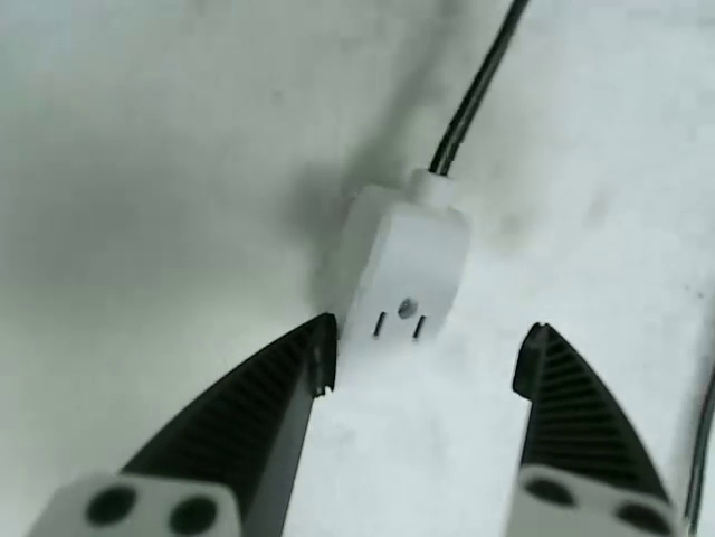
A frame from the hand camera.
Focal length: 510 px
> How far would I have to move to get from the spot at pixel (684,280) to the spot at pixel (325,459) in a straight line, in m?
0.126 m
> So is the spot at pixel (589,311) further from the camera than 0.082 m, would you say? (yes/no)
yes
> Which one is closer to the lens, the spot at pixel (682,329) or the spot at pixel (512,56), in this image?
the spot at pixel (512,56)
> please estimate depth for the spot at pixel (325,459)
In m, please.
0.168 m
> Estimate the camera's range to the spot at pixel (666,349). In m, please.
0.162 m
